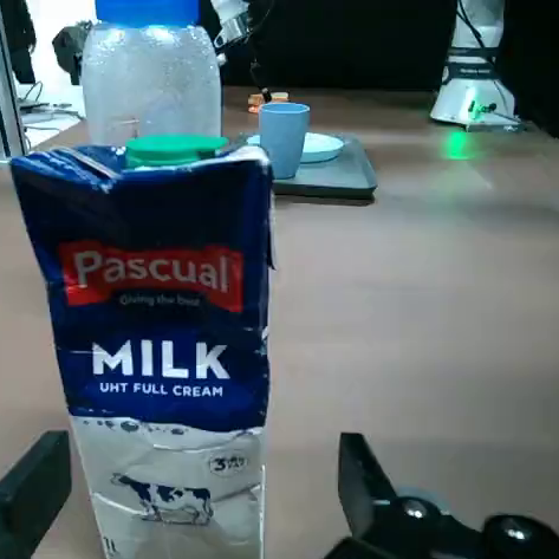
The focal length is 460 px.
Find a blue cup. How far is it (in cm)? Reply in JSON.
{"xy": [285, 121], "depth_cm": 68.5}
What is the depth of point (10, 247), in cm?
53.0
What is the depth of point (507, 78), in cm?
117.1
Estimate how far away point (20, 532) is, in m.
0.109
